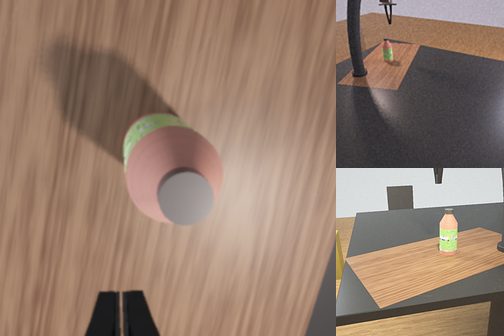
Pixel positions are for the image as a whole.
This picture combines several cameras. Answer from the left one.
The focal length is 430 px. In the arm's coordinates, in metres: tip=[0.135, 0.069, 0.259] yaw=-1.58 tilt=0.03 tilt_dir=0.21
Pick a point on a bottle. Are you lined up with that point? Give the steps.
Bottle: pixel (170, 165)
Where the gripper would land: (119, 164)
Gap right in the picture ≈ 0.030 m
Gap up in the picture ≈ 0.029 m
Picture right, in the arm's axes = (cos(yaw), sin(yaw)) = (cos(-1.58), sin(-1.58)) = (-0.009, -1.000)
Picture up, in the arm's axes = (-sin(yaw), cos(yaw)) = (1.000, -0.009)
Move = gap right × picture right + gap up × picture up = 0.030 × (-0.009, -1.000) + 0.029 × (1.000, -0.009) = (0.029, -0.030) m
New position = tip + move = (0.135, 0.069) + (0.029, -0.030) = (0.164, 0.039) m
Length of the move = √(0.029² + (-0.030)²) = 0.042 m
Lined up (within 0.02 m)? 0.042 ≥ 0.02, so no
